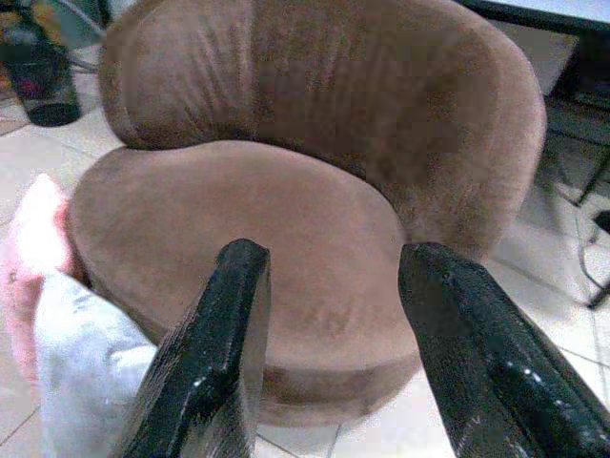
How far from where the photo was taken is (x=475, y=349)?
0.063 metres

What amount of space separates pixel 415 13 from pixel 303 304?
553 mm

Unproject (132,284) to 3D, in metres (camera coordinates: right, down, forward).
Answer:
(-0.253, 0.086, 0.565)

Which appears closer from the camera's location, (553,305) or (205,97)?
(205,97)

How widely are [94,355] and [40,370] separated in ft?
0.340

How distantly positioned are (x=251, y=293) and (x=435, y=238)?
1.873 ft

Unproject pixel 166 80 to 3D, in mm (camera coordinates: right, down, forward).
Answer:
(-274, -288, 757)

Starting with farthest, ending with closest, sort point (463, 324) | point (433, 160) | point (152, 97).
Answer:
point (152, 97) → point (433, 160) → point (463, 324)

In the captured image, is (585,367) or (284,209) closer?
(284,209)

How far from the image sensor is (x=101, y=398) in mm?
477

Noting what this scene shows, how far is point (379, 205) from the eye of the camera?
74.7 cm

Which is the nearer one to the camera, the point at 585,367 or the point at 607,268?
the point at 585,367

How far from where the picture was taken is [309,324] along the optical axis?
20.64 inches

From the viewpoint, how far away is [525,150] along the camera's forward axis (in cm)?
52.4

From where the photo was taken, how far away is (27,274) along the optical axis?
1.959 ft

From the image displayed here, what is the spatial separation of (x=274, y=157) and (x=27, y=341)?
0.577m

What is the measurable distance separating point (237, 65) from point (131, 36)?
0.671 ft

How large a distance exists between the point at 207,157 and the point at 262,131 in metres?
0.152

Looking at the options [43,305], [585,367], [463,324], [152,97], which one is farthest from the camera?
[585,367]

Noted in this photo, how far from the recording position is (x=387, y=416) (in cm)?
80.0

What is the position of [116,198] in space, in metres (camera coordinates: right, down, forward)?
(-0.327, -0.047, 0.666)

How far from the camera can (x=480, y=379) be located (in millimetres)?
62

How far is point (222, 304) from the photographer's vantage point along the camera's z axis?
68 millimetres
